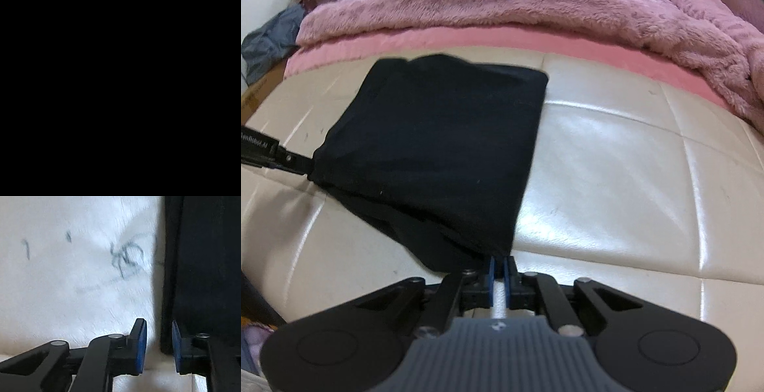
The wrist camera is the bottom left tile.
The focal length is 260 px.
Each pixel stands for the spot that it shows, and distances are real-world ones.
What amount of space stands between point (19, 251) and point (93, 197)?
0.276 ft

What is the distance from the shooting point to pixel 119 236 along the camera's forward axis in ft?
0.73

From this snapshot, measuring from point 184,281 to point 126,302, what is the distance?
5.0 cm

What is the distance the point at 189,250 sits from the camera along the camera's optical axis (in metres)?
0.19

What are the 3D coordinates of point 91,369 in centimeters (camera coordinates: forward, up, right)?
(8.1, -2.4, -1.0)

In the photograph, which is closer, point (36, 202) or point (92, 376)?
point (92, 376)

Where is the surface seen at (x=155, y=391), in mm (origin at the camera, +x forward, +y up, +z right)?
(189, -74, 24)

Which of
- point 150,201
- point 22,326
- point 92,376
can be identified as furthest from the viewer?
point 150,201

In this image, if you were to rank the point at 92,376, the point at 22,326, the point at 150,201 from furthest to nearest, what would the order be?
the point at 150,201, the point at 22,326, the point at 92,376

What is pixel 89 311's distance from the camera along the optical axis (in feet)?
0.67

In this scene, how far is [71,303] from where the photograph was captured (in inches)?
8.01

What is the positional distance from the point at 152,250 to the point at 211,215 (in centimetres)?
5.8

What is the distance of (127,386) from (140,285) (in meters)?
0.08

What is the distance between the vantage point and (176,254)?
193 mm

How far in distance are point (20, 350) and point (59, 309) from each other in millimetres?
45

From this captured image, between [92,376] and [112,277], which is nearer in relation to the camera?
[92,376]

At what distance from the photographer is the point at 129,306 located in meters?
0.21

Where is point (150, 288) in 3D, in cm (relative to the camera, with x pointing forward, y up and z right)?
(21.2, 0.5, 2.4)

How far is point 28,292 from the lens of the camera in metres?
0.20

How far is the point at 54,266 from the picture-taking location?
8.23 inches

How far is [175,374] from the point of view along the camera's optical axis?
0.19m

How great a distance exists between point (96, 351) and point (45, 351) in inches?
0.77

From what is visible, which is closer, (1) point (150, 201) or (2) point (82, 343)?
(2) point (82, 343)
